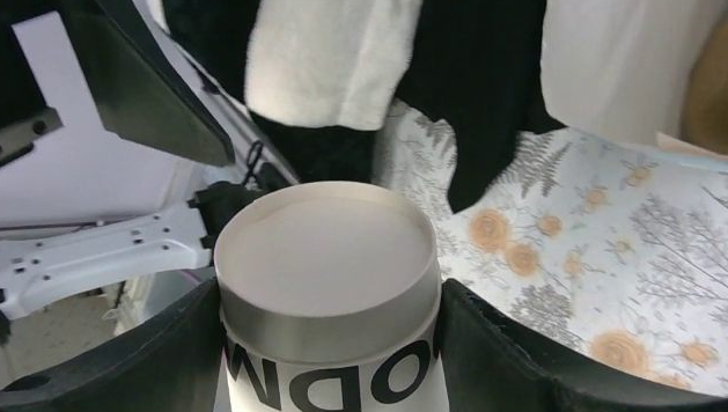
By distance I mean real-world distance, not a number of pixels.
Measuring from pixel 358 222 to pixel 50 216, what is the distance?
2.539ft

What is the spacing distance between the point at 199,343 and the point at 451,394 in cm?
6.4

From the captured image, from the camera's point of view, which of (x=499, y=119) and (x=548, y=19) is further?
(x=499, y=119)

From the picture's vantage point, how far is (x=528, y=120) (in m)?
0.426

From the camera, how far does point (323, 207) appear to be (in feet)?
0.505

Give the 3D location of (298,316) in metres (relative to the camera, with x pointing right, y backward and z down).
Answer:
(-0.015, -0.112, 0.025)

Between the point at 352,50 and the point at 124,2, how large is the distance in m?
0.280

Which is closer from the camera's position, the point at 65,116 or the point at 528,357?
the point at 528,357

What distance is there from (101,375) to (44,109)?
0.584 feet

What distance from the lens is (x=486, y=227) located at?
475 mm

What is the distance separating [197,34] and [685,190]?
0.432 m

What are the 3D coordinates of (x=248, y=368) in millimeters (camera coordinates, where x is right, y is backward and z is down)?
(-30, -126, 42)

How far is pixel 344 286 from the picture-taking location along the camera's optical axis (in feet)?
0.395

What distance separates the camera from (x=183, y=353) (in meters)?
0.099

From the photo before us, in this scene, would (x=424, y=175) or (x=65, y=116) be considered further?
(x=65, y=116)

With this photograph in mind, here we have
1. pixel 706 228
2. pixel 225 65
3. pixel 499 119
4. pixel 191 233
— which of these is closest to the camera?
pixel 706 228

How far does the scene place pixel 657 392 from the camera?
65mm

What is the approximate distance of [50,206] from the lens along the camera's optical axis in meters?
0.737

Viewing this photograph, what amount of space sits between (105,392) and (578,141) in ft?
1.377

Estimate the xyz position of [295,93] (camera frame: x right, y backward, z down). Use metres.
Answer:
(-0.061, -0.443, -0.099)

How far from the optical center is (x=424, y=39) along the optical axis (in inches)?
17.84

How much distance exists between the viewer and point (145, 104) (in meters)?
0.189

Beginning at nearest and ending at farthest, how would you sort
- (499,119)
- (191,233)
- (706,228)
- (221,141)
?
(221,141) < (706,228) < (499,119) < (191,233)
